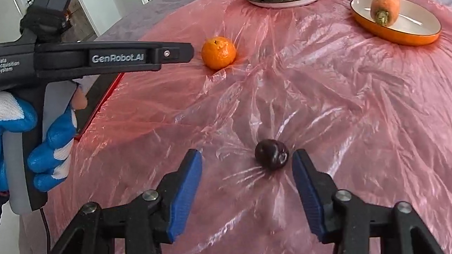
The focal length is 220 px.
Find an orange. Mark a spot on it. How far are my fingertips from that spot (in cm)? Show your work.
Where the fingertips would meet: pixel (248, 157), depth: about 12.9 cm
Orange: pixel (218, 52), depth: about 26.8 cm
Forward = object depth - fingertip depth = 26.8 - 12.9 = 13.9 cm
Right of the fingertips: about -3.6 cm
Down from the fingertips: about -9.3 cm
Total distance = sqrt(forward^2 + right^2 + down^2) = sqrt(13.9^2 + (-3.6)^2 + (-9.3)^2) = 17.1 cm
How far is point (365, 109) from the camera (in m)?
0.184
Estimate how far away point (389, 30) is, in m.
0.248
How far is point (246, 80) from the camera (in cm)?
24.6
